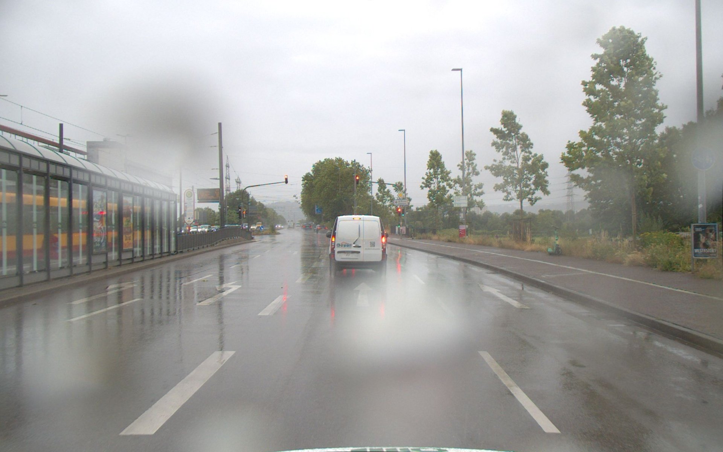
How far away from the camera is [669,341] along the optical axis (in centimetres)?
815

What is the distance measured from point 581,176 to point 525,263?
485cm

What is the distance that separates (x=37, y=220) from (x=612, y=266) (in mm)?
15800

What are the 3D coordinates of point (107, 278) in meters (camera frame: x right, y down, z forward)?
(-7.11, 1.45, 16.65)

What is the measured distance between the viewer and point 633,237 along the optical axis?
70.4 feet

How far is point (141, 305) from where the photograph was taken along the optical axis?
1100 cm

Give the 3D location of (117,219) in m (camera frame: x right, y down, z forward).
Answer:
(-8.14, -0.09, 19.77)

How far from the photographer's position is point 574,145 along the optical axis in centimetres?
2350

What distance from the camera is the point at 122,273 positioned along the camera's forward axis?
17872 mm

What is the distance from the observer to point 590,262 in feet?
67.8

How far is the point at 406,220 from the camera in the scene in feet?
240

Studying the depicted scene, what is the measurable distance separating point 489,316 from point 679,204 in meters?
61.9

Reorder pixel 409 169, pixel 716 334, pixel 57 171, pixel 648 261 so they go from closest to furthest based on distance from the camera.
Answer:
pixel 716 334
pixel 57 171
pixel 648 261
pixel 409 169

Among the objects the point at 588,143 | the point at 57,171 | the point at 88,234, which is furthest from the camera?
the point at 588,143

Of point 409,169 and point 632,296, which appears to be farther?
point 409,169

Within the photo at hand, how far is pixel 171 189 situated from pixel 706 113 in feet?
161

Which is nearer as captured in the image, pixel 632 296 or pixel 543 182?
pixel 632 296

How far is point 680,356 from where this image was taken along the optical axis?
7.25 m

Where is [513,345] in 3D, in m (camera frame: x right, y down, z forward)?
(1.86, 1.50, 7.75)

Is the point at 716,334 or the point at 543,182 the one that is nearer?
the point at 716,334

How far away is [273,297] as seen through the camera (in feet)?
40.8

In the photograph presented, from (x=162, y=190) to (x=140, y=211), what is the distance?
11.3 ft

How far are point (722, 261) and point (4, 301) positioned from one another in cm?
1565
